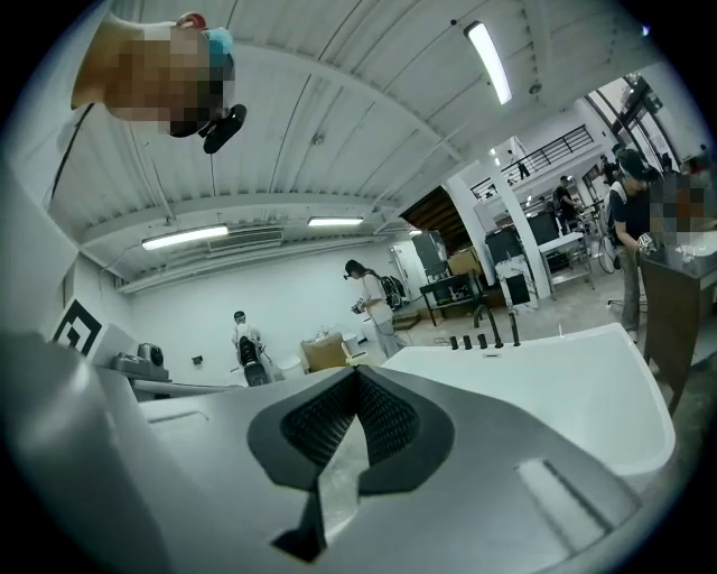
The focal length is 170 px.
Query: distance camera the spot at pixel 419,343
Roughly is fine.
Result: ~2.8 m
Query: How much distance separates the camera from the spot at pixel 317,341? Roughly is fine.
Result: ~2.9 m
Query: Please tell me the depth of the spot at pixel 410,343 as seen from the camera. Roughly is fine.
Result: ~3.0 m
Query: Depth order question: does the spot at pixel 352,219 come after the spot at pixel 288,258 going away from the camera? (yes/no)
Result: No
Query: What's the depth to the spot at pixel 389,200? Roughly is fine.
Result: ~3.6 m
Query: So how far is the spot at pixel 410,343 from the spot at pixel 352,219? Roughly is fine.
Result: ~2.6 m
